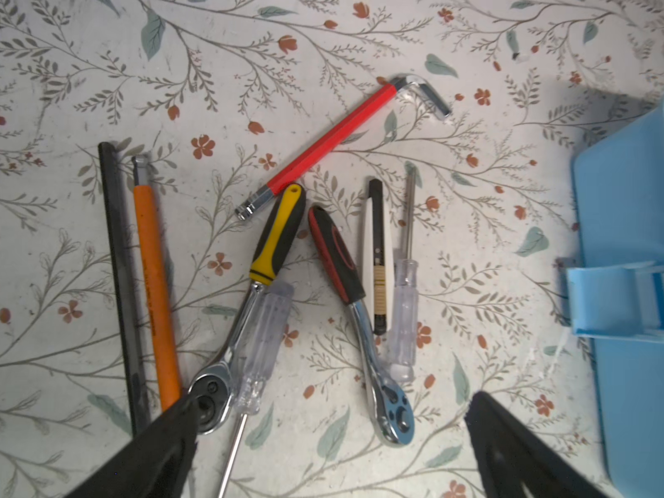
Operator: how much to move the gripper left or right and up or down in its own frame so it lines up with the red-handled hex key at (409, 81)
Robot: 6.4 centimeters right, then 9.9 centimeters up
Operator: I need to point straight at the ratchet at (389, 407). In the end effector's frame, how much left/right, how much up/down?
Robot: 3.4 centimeters right, then 6.4 centimeters down
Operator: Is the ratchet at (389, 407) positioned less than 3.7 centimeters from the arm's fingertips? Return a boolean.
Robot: false
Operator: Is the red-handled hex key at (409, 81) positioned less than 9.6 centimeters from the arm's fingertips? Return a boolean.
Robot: false
